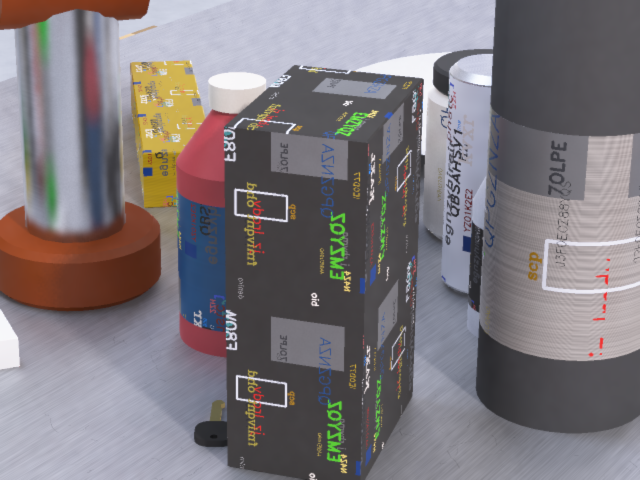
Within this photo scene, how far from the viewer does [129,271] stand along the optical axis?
0.983 meters

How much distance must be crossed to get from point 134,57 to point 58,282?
0.505 m

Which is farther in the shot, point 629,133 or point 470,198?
point 470,198

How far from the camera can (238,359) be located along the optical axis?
31.40 inches

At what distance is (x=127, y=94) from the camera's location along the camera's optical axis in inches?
53.17

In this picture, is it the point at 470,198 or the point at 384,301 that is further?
the point at 470,198

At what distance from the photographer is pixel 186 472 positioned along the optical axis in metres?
0.817

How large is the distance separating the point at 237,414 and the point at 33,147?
0.790 ft

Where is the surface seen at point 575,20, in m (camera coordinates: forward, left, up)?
(0.777, -0.115, 0.098)

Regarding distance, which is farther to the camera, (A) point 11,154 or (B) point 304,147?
(A) point 11,154

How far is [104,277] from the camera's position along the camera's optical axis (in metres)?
0.974

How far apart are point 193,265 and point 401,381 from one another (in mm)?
135

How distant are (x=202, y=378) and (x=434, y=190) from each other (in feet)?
0.767

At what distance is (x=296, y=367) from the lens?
79.0 cm

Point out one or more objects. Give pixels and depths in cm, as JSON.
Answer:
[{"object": "key", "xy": [212, 428], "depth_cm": 84.9}]

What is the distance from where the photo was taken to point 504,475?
817 mm

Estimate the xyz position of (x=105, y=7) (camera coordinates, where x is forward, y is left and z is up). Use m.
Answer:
(0.937, 0.116, 0.126)

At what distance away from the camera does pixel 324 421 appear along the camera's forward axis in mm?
796
